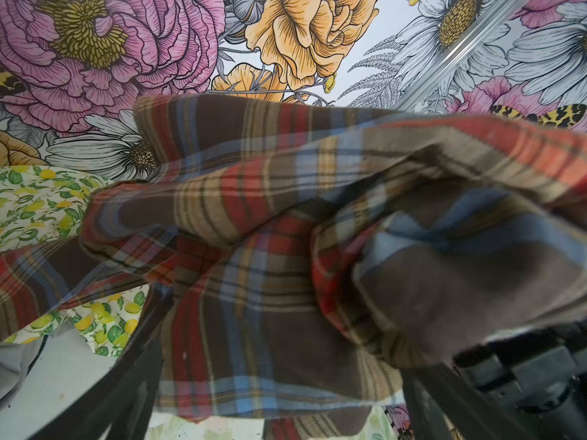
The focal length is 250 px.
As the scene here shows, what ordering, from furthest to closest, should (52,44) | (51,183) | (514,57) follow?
(514,57)
(51,183)
(52,44)

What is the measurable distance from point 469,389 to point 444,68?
818 mm

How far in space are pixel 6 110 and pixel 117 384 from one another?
485 mm

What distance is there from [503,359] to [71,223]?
49.0 cm

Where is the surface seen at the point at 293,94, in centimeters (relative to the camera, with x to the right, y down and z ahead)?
(-0.1, -26.4, 54.6)

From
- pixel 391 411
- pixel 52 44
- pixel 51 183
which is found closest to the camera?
pixel 52 44

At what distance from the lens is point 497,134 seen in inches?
2.81

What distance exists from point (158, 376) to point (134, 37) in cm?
42.5

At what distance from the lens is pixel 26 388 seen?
304 mm

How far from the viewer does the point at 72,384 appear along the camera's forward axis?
333 millimetres

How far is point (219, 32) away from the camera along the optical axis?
1.252 ft

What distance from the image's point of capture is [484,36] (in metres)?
0.628

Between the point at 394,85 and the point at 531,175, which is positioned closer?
the point at 531,175

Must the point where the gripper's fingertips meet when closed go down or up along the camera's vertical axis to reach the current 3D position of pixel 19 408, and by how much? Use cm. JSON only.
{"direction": "down", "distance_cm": 16.9}

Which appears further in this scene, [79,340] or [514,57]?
[514,57]

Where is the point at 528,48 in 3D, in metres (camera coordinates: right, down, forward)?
(0.536, -0.366, 0.582)

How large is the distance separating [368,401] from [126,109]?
0.503 meters

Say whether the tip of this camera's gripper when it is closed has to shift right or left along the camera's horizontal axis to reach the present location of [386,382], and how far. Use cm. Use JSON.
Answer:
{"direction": "right", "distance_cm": 3.9}

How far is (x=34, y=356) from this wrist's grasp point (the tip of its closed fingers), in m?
0.387

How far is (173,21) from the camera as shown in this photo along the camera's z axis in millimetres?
341

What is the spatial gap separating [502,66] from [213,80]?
26.78 inches

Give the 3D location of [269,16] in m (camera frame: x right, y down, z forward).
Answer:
(-0.041, -0.315, 0.398)

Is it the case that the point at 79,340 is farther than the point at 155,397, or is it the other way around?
the point at 79,340

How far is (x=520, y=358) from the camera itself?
14.0cm

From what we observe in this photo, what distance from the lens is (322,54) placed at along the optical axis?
0.499 metres

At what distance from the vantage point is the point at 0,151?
1.191ft

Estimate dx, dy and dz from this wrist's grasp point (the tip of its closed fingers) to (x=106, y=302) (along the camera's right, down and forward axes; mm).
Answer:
(-282, 71, 273)
